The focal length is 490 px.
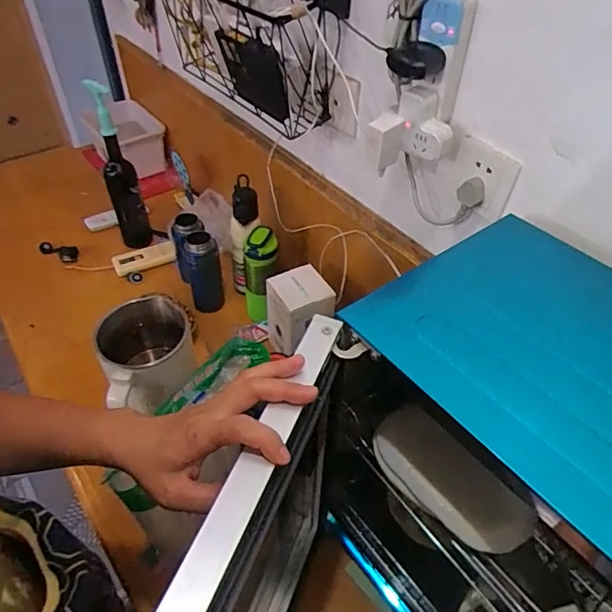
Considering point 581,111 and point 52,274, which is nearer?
point 581,111

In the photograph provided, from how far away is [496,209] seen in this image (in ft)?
2.020

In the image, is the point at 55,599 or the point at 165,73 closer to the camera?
the point at 55,599

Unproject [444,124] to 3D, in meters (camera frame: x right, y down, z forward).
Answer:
(0.169, -0.223, 0.602)

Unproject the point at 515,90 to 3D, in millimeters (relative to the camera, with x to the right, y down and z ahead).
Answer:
(237, -244, 555)

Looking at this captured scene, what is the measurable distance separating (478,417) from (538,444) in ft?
0.145

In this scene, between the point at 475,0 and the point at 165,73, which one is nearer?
the point at 475,0

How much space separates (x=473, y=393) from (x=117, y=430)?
0.286 metres

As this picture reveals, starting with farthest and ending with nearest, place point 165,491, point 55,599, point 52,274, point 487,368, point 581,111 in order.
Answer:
1. point 52,274
2. point 581,111
3. point 487,368
4. point 165,491
5. point 55,599

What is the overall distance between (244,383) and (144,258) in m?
0.843

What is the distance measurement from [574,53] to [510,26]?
0.254 feet

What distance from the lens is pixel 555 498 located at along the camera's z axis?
33.7 cm

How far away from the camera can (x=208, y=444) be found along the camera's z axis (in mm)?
353

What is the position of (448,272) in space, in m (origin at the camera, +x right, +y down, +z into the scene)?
(0.138, -0.033, 0.478)

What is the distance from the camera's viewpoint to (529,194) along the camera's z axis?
1.880 ft

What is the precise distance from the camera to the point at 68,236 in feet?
4.149

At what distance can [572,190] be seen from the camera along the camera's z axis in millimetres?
533

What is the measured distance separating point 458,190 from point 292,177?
1.721 feet

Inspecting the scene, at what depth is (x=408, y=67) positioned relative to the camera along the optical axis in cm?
56.6

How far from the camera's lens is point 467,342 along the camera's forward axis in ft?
1.401

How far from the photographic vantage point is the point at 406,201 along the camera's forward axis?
0.999m

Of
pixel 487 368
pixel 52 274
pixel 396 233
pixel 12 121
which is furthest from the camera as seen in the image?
pixel 12 121

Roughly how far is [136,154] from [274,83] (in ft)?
2.425
